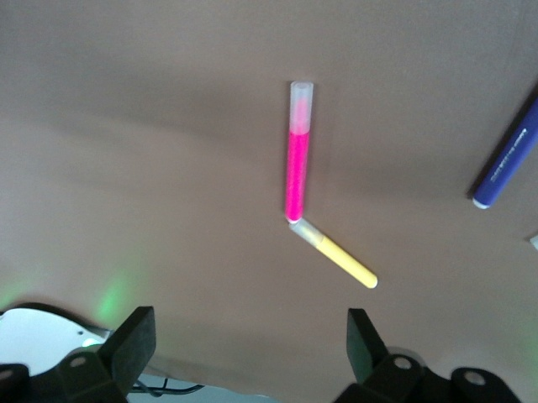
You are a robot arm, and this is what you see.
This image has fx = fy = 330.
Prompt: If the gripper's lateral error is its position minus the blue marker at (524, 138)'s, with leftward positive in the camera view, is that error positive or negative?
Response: positive

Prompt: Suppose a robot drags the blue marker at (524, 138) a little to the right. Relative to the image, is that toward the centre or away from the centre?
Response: away from the centre

